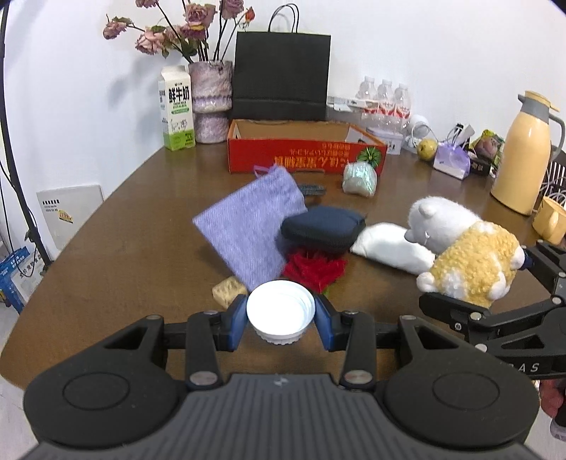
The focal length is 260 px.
What is the Euclidean distance between the white pillow-like bag located at (389, 247) and the white bottle cap located at (280, 311) (cm)? Roughly is fine. Say it as you would aloud.
eighteen centimetres
What is the Euclidean distance between the point at (306, 61) and the brown table located at (123, 254) (cm)? Roughly is fine. Say it as you would aloud.
sixty-two centimetres
What is the Euclidean distance between the purple cloth pouch located at (251, 227) and the dark blue zip case located at (323, 224) (cm)? Roughly is fine. Say it as you would aloud.
seven centimetres
What is the Euclidean distance between the open red cardboard box located at (304, 156) and the small tan block located at (228, 289) (cm)? Roughly is fine. Say it as you would aloud.
thirty-four centimetres
What is the Euclidean distance between the point at (296, 372) and the toy located at (467, 254) (cm)? Roughly is fine. Say it as you would aloud.
fifteen centimetres
